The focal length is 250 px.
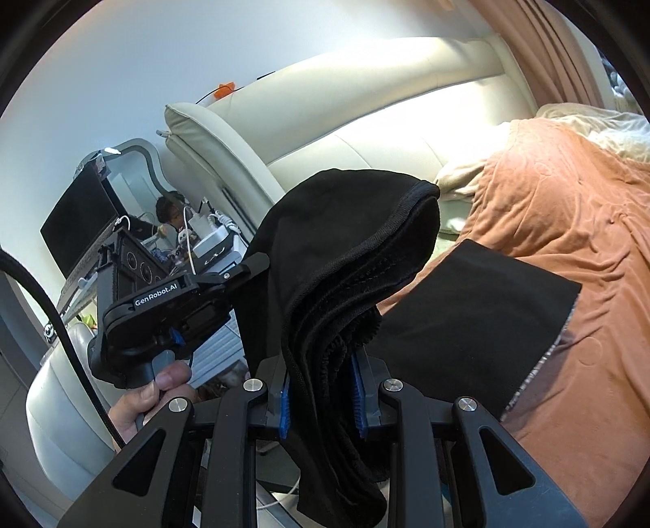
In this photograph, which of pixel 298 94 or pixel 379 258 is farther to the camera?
pixel 298 94

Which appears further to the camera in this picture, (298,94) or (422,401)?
(298,94)

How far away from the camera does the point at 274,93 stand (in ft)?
1.844

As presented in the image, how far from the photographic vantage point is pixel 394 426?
0.063m

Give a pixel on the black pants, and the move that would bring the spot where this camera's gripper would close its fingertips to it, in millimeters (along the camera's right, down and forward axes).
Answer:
[349, 260], offset (8, -41, -50)

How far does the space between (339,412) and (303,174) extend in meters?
0.617

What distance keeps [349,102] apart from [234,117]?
0.338m

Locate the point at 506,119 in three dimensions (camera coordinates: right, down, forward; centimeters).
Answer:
(85.8, -71.7, 75.8)

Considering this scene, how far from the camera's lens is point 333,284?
3.23 inches

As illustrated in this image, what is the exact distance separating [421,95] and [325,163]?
1.610 feet

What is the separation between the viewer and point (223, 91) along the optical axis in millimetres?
606

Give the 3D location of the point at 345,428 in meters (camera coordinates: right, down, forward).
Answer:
(0.010, 0.062, 0.089)

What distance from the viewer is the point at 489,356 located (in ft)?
0.631

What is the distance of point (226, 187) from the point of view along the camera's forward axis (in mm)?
508

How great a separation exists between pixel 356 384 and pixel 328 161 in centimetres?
64.0

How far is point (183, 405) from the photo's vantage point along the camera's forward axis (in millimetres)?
62

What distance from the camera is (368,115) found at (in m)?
0.659

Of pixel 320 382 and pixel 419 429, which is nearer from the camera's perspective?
pixel 419 429
